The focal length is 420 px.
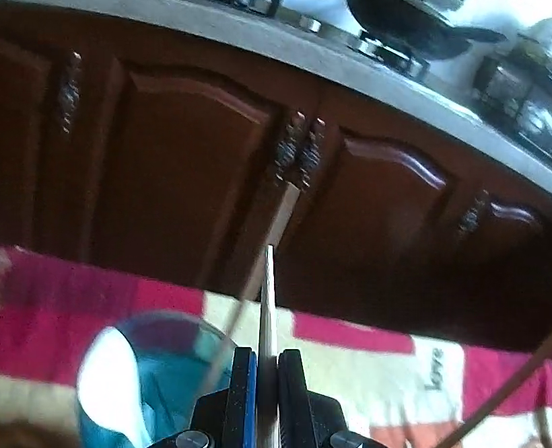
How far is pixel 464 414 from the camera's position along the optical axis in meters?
0.447

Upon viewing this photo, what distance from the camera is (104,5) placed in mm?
544

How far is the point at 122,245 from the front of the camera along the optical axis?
0.809 m

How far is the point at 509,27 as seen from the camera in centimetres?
112.1

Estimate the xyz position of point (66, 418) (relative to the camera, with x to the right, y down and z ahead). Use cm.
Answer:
(-17.6, 15.9, 28.7)

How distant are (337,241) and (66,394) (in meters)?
0.645

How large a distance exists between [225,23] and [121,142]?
0.902 ft

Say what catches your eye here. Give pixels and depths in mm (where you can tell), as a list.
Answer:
- pale wooden chopstick [268,295]
- teal-lined cup [162,396]: 251 mm
- white spoon [112,383]: 203 mm

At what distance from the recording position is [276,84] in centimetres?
67.0

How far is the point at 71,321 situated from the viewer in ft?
1.124

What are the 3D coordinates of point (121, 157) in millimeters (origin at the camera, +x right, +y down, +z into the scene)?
(-275, -125, 706)

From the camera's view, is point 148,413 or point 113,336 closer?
point 113,336

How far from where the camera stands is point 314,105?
0.697 metres

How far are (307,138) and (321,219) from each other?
0.578 feet

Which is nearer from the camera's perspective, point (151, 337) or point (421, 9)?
point (151, 337)

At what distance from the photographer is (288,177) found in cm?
76.8

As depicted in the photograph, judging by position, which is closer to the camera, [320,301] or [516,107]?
[320,301]

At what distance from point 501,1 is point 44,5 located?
1274 mm
